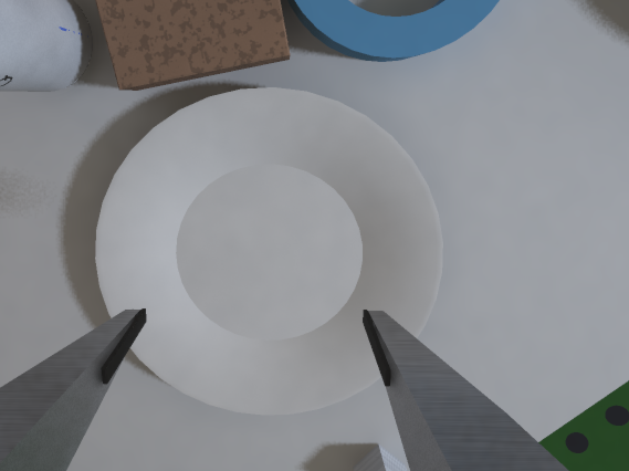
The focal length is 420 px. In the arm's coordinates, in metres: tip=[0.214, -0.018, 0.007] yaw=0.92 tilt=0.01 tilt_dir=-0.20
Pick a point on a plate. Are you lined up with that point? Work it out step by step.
Plate: pixel (268, 248)
Where the gripper would land: (266, 220)
Error right in the picture ≈ 0.001 m
Error up in the picture ≈ -0.017 m
Picture right, in the arm's axes = (cos(yaw), sin(yaw)) = (cos(0.92), sin(0.92)) = (0.606, 0.796)
Picture up, in the arm's axes = (-sin(yaw), cos(yaw)) = (-0.796, 0.606)
Move = error right * picture right + error up * picture up = 0.001 * (0.606, 0.796) + (-0.017) * (-0.796, 0.606) = (0.014, -0.010) m
Target = tip + move = (0.214, -0.018) + (0.014, -0.010) = (0.228, -0.028) m
Length of the move = sqrt(0.014^2 + (-0.010)^2) = 0.017 m
Lined up (within 0.02 m)? 0.017 < 0.02, so yes
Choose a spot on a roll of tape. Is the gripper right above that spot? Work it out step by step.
Roll of tape: pixel (430, 30)
Where the gripper would land: (266, 220)
Error right in the picture ≈ 0.078 m
Error up in the picture ≈ 0.097 m
Picture right, in the arm's axes = (cos(yaw), sin(yaw)) = (cos(0.92), sin(0.92)) = (0.606, 0.796)
Picture up, in the arm's axes = (-sin(yaw), cos(yaw)) = (-0.796, 0.606)
Move = error right * picture right + error up * picture up = 0.078 * (0.606, 0.796) + 0.097 * (-0.796, 0.606) = (-0.030, 0.121) m
Target = tip + move = (0.214, -0.018) + (-0.030, 0.121) = (0.184, 0.103) m
Length of the move = sqrt((-0.030)^2 + 0.121^2) = 0.125 m
Lined up (within 0.02 m)? 0.125 >= 0.02, so no
